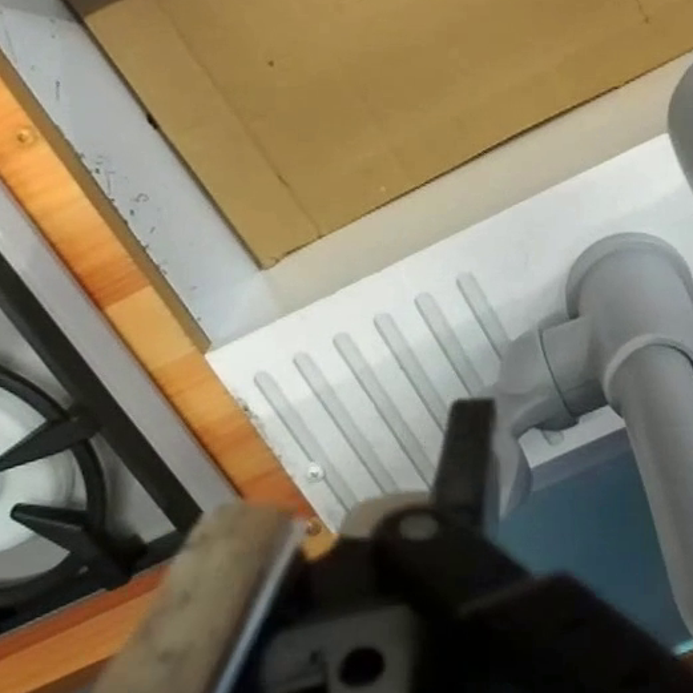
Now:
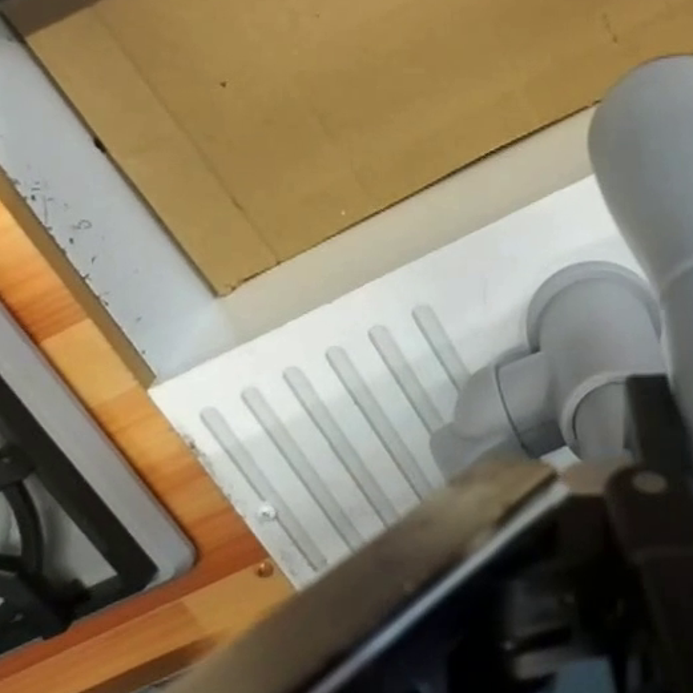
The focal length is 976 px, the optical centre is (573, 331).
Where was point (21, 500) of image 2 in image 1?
[88, 458]
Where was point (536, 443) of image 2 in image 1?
[578, 402]
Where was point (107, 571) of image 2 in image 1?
[166, 526]
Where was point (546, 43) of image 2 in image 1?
[580, 24]
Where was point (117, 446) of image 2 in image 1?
[175, 407]
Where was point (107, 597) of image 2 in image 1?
[164, 552]
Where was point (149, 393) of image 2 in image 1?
[206, 357]
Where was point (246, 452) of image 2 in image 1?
[296, 415]
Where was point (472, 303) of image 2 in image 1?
[513, 273]
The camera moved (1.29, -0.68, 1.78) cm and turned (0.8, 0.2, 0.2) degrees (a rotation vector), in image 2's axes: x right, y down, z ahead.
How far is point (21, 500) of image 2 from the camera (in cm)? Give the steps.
In image 1: (88, 458)
Lens distortion: small
With the camera's turn undone = (88, 458) rotated by (-0.8, -0.2, -0.2) degrees = (83, 474)
Disparity in x = 83 - 21 = 62 px
Pixels from centre = 83 - 573 = -490 px
Depth = (focal length * move right - pixels from centre * move ahead) / disparity = (976 * 1.29 - (-490) * 1.78) / 62 = (1259.04 - (-872.2)) / 62 = 2131.24 / 62 = 34.4 cm
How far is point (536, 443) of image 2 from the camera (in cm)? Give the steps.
In image 1: (578, 402)
Lens distortion: small
With the camera's turn undone = (578, 402) rotated by (-0.8, -0.2, -0.2) degrees = (575, 416)
Disparity in x = 575 - 536 = 39 px
Pixels from centre = 575 - 573 = 2 px
Depth = (focal length * move right - pixels from centre * move ahead) / disparity = (976 * 1.29 - 2 * 1.78) / 39 = (1259.04 - 3.56) / 39 = 1255.48 / 39 = 32.2 cm
